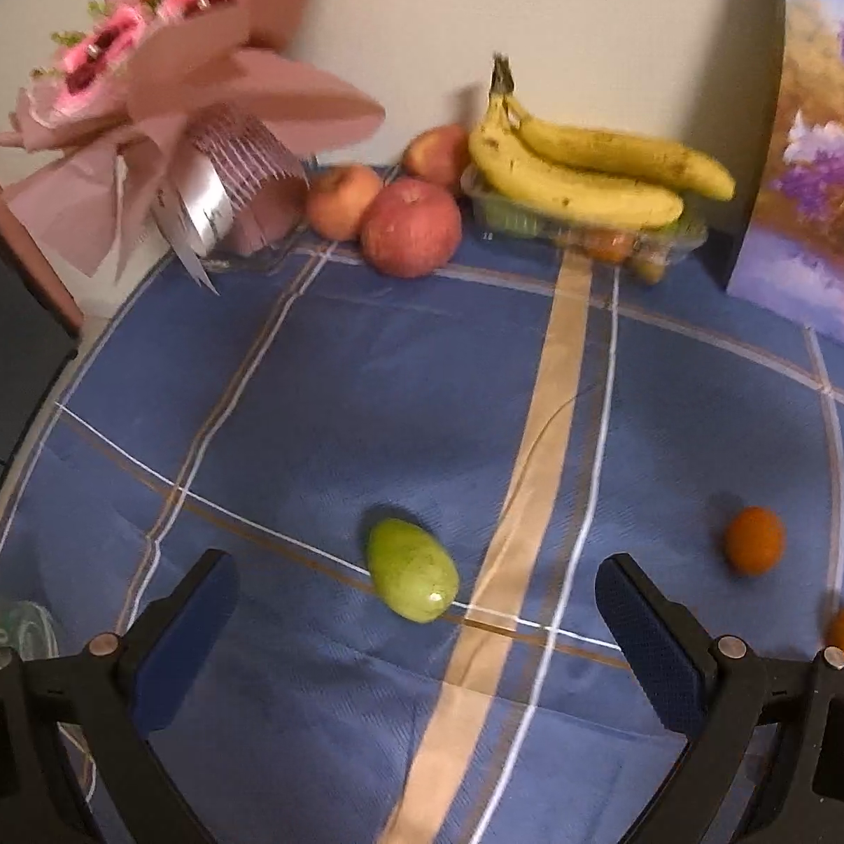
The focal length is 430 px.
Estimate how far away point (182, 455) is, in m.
0.259
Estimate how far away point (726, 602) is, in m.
0.175
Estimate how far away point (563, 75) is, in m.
0.253
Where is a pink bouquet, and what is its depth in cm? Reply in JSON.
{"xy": [176, 96], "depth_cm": 15.0}
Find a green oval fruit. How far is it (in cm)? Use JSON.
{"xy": [411, 580], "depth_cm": 17.9}
